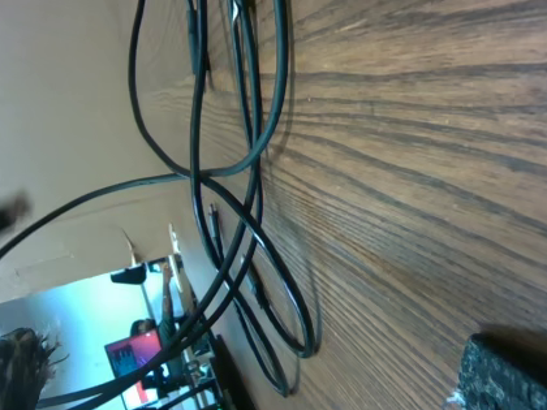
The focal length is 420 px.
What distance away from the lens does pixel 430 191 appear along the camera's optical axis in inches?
3.88

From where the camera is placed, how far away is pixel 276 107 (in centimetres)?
16.1

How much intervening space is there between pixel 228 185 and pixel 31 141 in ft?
2.611

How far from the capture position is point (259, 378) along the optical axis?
0.375 m

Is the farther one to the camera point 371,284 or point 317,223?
point 317,223

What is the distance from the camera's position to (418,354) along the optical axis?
0.402 ft

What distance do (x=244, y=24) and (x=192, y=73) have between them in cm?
14.9

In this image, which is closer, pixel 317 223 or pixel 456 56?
pixel 456 56

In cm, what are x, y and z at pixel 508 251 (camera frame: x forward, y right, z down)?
(8.2, 4.5, 0.9)

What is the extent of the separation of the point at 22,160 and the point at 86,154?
0.436 feet

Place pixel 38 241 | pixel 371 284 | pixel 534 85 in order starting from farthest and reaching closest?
pixel 38 241 → pixel 371 284 → pixel 534 85

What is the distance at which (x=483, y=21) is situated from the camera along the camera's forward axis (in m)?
0.073

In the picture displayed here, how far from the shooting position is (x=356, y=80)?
114mm

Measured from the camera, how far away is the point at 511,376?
0.078 metres

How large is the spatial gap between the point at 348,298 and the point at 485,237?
0.078 m

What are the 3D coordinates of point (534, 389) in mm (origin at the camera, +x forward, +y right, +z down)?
(73, 44, 31)

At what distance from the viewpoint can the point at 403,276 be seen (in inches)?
4.67

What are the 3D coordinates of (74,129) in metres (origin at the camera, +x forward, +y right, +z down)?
(0.922, -0.442, -0.168)

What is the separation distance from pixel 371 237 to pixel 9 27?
0.964 metres

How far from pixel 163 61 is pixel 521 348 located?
1.371 feet

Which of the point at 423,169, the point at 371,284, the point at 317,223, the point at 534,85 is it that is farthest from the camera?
the point at 317,223

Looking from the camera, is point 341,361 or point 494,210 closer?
point 494,210

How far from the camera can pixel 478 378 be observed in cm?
9.0
